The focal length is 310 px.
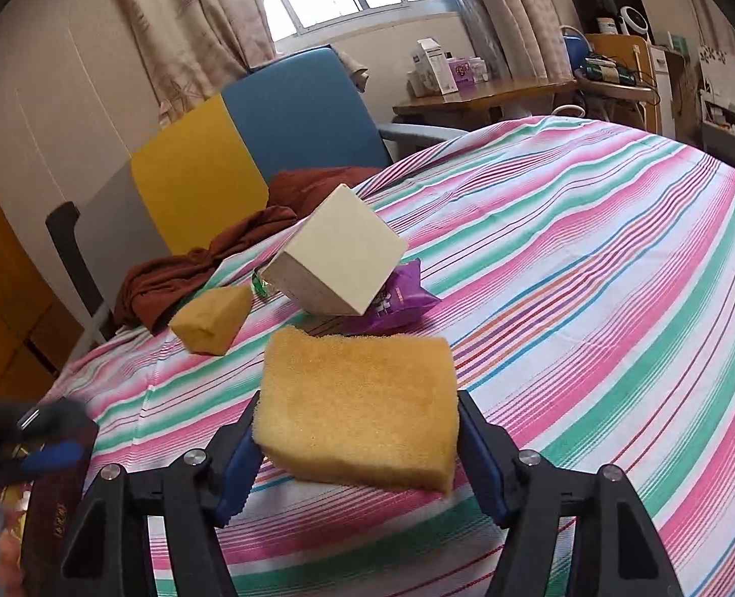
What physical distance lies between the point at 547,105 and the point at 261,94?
962 mm

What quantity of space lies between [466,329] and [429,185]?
0.767 ft

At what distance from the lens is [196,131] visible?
74.3 centimetres

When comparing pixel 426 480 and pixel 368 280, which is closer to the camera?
pixel 426 480

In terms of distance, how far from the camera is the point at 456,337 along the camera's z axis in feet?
0.54

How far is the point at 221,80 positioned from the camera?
79.1 centimetres

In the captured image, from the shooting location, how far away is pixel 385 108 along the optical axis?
1.10 meters

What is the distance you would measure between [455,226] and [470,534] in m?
0.23

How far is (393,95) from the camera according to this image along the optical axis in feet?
3.54

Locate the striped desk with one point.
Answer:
(595,272)

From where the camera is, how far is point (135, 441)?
186 mm

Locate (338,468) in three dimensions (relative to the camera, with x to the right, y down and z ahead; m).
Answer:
(-0.010, 0.059, 0.096)

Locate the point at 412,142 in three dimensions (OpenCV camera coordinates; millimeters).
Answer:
(110, -381, 684)

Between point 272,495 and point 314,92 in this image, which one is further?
point 314,92

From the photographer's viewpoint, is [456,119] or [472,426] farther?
[456,119]

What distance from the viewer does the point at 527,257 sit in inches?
7.50

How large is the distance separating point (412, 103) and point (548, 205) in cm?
97.0

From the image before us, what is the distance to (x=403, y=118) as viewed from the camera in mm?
1066
